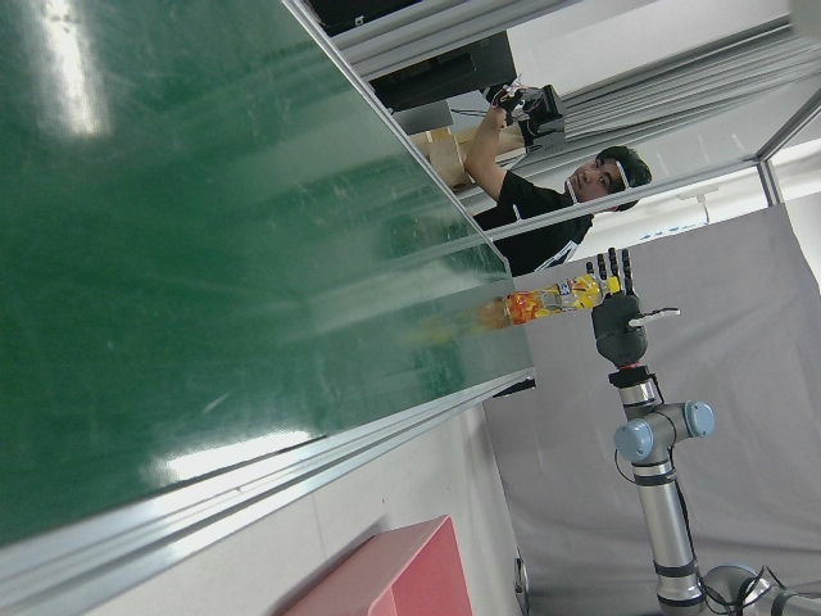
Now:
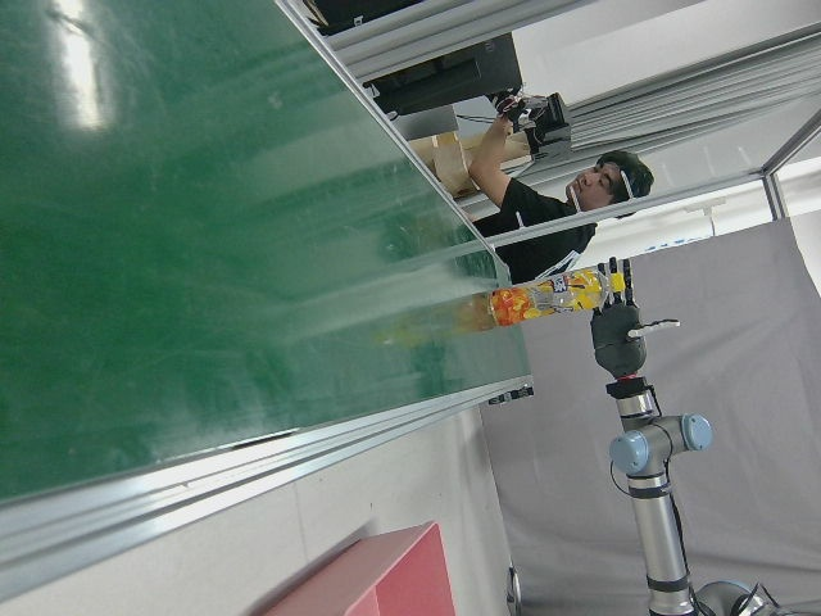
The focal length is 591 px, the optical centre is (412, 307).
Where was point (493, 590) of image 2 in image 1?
[502, 582]
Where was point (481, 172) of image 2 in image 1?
[477, 166]
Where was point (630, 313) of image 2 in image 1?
[630, 303]
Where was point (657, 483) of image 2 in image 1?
[662, 470]
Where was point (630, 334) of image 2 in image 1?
[631, 323]
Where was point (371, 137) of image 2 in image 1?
[379, 138]
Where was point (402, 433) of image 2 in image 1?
[422, 430]
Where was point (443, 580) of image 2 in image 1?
[457, 573]
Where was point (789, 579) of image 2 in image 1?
[793, 560]
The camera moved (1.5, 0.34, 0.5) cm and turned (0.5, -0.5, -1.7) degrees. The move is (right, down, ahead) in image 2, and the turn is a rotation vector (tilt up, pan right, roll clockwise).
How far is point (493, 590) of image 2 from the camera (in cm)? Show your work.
Match in image 1: (502, 582)
Lens distortion: small
With the camera's turn undone = (502, 582) rotated by (-0.5, 0.5, 1.7) degrees = (499, 591)
Disparity in x = 499 - 493 = 6 px, too small to triangulate
Depth ≈ 139.6 cm
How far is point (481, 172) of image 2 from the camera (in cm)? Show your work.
Match in image 1: (477, 166)
Lens distortion: small
With the camera's turn undone = (477, 166) rotated by (-0.5, 0.5, 1.7) degrees = (486, 173)
Disparity in x = 486 - 481 = 5 px, too small to triangulate
Depth ≈ 194.4 cm
